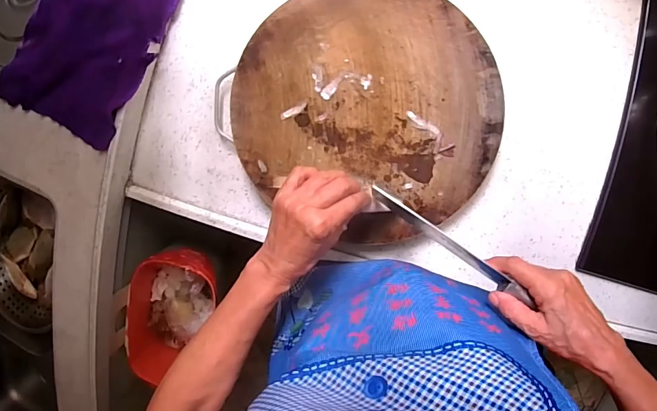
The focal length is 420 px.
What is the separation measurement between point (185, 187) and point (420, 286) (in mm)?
346

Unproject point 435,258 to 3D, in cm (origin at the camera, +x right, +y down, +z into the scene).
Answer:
(14.1, 7.0, 54.2)

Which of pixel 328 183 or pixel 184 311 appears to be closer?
pixel 328 183

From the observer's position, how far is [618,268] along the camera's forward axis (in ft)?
1.67

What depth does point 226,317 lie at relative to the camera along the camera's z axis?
15.52 inches

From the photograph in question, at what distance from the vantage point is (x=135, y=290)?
66.9cm

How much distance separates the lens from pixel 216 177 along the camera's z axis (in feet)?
1.79

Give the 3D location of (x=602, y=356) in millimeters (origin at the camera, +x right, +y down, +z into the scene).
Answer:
(233, 131, 291)

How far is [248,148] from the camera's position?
49.9cm

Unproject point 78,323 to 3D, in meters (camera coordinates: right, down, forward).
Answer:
(-0.391, 0.182, 0.557)

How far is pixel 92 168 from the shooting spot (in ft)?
1.70

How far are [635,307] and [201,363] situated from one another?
617mm

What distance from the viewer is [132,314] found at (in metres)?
0.68

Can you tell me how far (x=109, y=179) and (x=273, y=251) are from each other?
0.891ft

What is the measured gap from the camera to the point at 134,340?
0.69 metres

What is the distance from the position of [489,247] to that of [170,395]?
419mm

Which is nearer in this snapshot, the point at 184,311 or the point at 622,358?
the point at 622,358

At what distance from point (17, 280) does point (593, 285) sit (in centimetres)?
108.6

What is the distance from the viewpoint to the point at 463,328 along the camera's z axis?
0.980 feet

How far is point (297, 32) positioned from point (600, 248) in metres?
0.50
